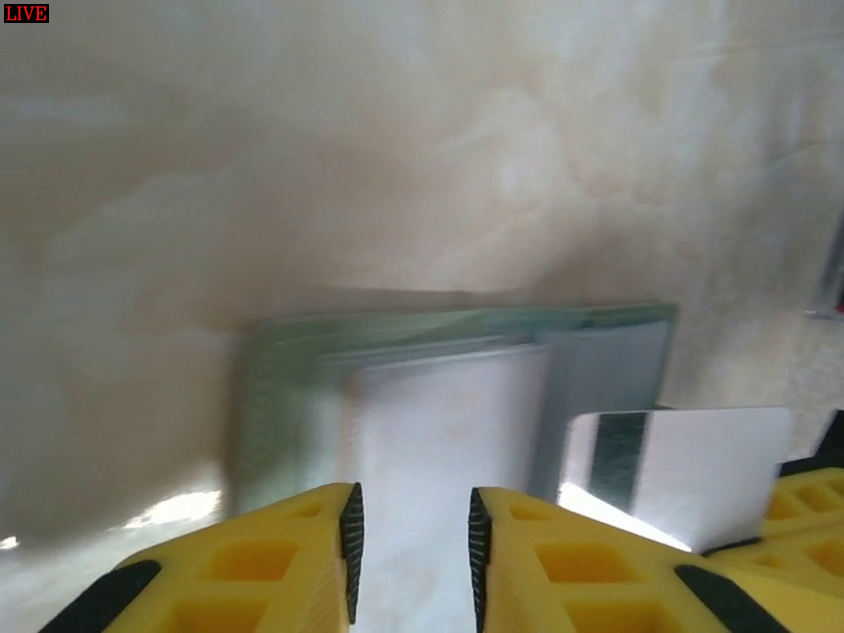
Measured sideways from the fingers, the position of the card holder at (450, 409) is 0.8 cm to the right.
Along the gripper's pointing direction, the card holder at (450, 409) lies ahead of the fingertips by 4.1 cm.
